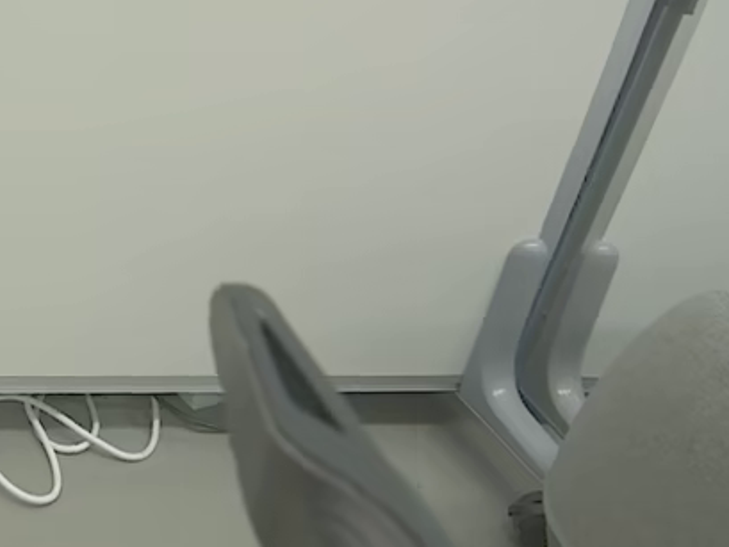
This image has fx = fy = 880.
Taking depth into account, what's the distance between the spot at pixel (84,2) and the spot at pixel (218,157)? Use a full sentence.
The distance separating the spot at pixel (84,2) and the spot at pixel (218,157) is roughly 181mm.
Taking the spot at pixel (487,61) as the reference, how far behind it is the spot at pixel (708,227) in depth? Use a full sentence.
Along the optical axis, the spot at pixel (708,227) is offset behind the spot at pixel (487,61) by 213mm.
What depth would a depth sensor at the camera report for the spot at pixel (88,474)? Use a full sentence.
The camera is separated from the spot at pixel (88,474) by 802mm.
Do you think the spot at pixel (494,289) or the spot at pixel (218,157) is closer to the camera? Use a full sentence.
Comparing the spot at pixel (494,289) and the spot at pixel (218,157), the smaller distance from the camera belongs to the spot at pixel (218,157).
